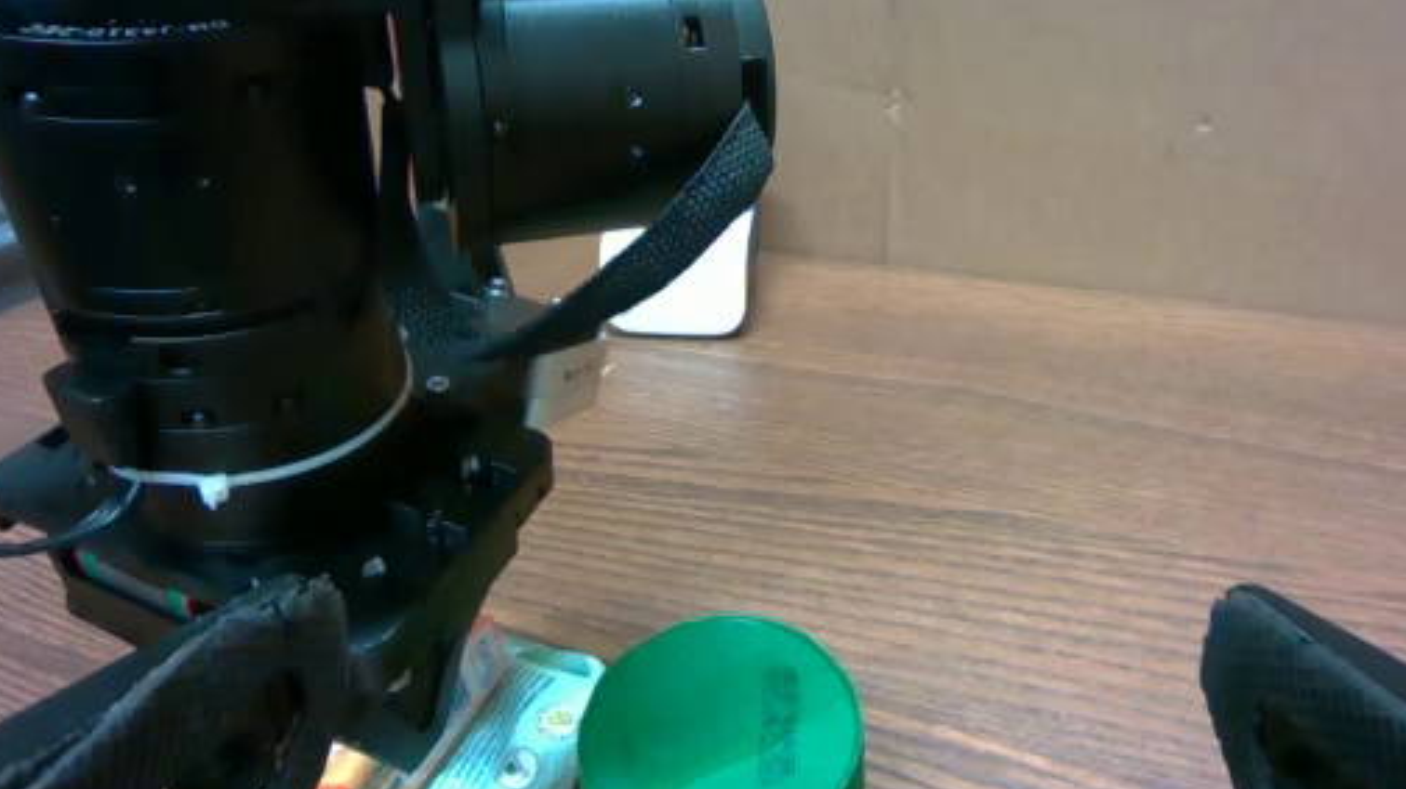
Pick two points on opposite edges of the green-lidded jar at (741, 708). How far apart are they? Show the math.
Real size ≈ 6.2 cm
Edges: (590, 708), (857, 708)
Apparent size = 857 − 590 = 267 px
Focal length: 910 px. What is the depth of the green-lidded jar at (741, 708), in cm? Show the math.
Depth = focal length × real size / apparent size = 910 × 6.2 / 267 = 21.1 cm
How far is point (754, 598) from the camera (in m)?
0.355
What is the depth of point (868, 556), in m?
0.375
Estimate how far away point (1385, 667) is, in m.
0.071
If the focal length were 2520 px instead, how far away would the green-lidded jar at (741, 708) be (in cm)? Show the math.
Depth = focal length × real size / apparent size = 2520 × 6.2 / 267 = 58.5 cm
